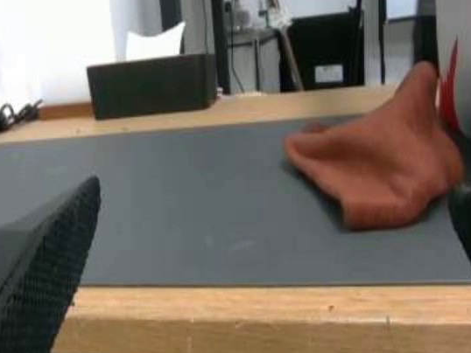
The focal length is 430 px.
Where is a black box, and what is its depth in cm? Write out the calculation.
Location: (161, 84)
Edges: (90, 93), (215, 79)
Size in the image = sqrt((215 - 90)^2 + (93 - 79)^2) = 126 px
Physical size ≈ 24.2 cm
Depth = focal length * physical size / size in the image = 430 * 24.2 / 126 = 82.6 cm
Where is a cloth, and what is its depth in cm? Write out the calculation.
Location: (389, 161)
Edges: (363, 116), (419, 215)
Size in the image = sqrt((419 - 363)^2 + (215 - 116)^2) = 114 px
Physical size ≈ 8.3 cm
Depth = focal length * physical size / size in the image = 430 * 8.3 / 114 = 31.3 cm
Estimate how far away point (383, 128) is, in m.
0.32
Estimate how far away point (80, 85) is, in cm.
94.8
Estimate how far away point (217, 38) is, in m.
1.38
